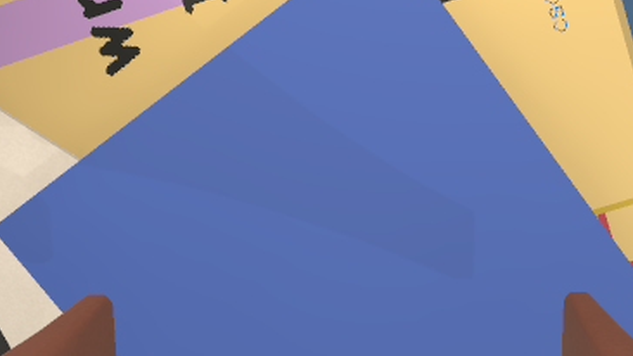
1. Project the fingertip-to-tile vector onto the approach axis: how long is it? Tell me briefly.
Looks like 0.023 metres.
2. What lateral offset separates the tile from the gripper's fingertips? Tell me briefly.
0.002 metres left, roughly.
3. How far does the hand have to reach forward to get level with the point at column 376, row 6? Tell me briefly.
0.022 metres in the pointing direction.
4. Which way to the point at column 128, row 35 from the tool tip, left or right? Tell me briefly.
Easy: left.
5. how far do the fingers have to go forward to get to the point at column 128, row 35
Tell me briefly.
The point at column 128, row 35 is 0.033 metres ahead.
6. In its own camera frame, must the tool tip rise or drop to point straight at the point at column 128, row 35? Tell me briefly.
Up, as the camera sees it.
